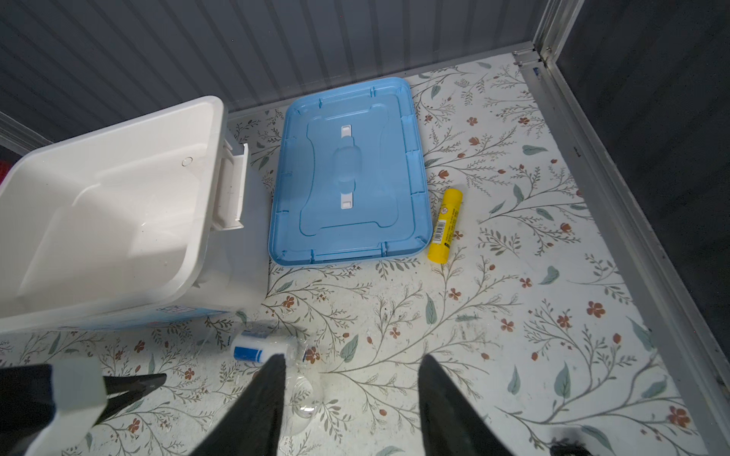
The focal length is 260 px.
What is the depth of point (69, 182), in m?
0.393
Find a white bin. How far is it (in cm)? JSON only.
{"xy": [135, 208], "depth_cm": 46.1}
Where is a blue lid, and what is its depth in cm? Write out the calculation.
Position in the image: (351, 195)
Edges: (276, 181), (423, 163)
Span in pixels = √((423 − 276)² + (181 − 163)²) = 148 px
Physical span ≈ 25.0 cm
Distance = focal length × physical span / span in pixels = 260 × 25.0 / 148 = 43.9 cm
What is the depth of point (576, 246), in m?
0.310
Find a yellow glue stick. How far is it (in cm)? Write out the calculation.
Position in the image: (439, 246)
Edges: (436, 262), (453, 188)
Span in pixels = √((453 − 436)² + (262 − 188)²) = 76 px
Physical span ≈ 10.0 cm
Distance = focal length × physical span / span in pixels = 260 × 10.0 / 76 = 34.2 cm
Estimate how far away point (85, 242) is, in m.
0.405
